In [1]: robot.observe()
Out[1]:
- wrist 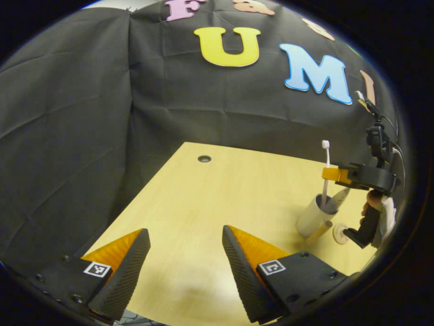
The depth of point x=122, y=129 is 74.4 centimeters.
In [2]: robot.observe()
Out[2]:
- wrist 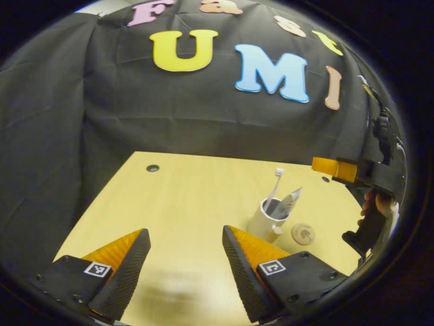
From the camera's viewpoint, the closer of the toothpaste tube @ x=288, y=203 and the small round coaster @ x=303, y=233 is the toothpaste tube.
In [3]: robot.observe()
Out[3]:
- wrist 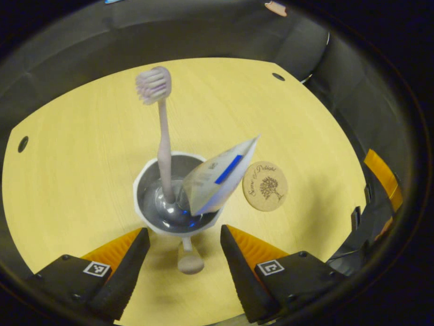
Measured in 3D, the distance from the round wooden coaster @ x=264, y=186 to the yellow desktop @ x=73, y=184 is 37.3 centimeters.
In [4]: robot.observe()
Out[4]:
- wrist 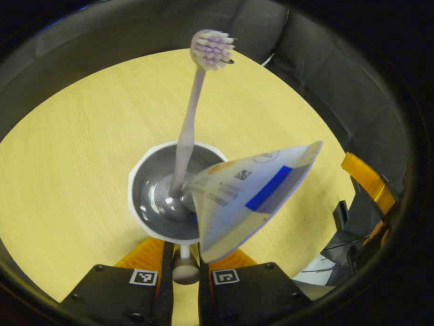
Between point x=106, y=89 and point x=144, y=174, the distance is 33.7 centimeters.
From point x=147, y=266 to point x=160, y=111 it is 29.0 centimeters.
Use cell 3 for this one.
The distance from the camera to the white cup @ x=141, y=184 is 13.8 centimeters.
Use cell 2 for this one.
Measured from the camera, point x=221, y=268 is 25.0 centimeters away.
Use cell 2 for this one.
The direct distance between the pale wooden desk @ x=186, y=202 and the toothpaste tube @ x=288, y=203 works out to 29.3 centimeters.
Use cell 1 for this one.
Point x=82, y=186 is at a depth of 47.9 centimeters.
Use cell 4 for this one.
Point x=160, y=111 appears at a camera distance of 26.8 centimeters.
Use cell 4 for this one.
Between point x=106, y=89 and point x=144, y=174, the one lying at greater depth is point x=106, y=89.
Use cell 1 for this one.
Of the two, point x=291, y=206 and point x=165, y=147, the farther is point x=165, y=147.
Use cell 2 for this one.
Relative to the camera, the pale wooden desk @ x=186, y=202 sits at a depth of 43.2 centimeters.
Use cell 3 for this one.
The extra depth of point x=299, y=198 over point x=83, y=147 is 7.2 centimeters.
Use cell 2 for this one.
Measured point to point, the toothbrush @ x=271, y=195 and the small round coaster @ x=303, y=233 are 20.6 centimeters apart.
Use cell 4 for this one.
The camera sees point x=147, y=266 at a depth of 6.4 centimeters.
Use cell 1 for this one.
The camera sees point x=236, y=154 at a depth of 69.9 centimeters.
